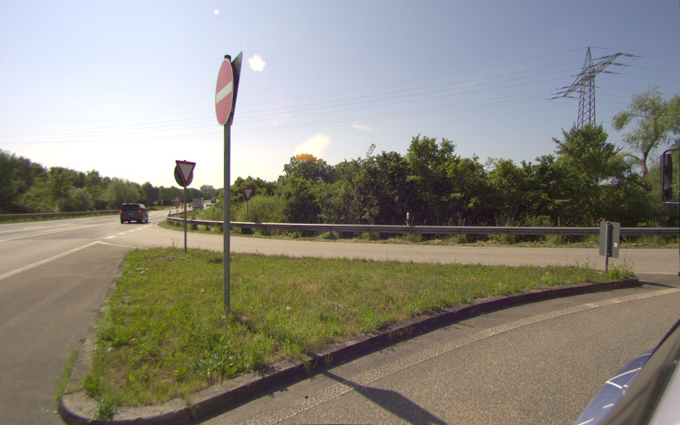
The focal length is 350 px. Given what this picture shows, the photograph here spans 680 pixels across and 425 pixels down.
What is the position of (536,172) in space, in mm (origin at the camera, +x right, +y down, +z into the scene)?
(13256, -2298, 23145)

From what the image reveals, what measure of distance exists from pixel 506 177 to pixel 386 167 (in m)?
7.41

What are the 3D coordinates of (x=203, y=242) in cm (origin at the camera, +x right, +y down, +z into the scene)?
(-575, 144, 1535)

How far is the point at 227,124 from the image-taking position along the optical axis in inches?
165

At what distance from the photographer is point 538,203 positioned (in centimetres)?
2177

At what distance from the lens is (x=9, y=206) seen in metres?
54.4

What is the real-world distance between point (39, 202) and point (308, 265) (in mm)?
73299

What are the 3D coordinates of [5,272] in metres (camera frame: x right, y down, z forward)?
(-7.44, 1.39, 7.92)

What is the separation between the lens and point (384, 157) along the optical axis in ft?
76.9

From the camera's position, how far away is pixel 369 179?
21953 mm

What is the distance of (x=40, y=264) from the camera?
9149mm

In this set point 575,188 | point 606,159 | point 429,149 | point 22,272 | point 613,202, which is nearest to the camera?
point 22,272

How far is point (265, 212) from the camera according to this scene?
118 ft

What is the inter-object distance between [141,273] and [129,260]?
1835mm

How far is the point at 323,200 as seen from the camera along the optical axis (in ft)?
79.8

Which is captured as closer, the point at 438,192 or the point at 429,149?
the point at 429,149

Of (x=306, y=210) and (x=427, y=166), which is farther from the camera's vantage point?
(x=306, y=210)

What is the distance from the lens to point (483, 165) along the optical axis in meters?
21.8

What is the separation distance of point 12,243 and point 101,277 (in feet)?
36.0

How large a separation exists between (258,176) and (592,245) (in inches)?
1901

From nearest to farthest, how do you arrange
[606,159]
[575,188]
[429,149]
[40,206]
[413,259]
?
[413,259] < [429,149] < [575,188] < [606,159] < [40,206]

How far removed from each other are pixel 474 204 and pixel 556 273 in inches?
602
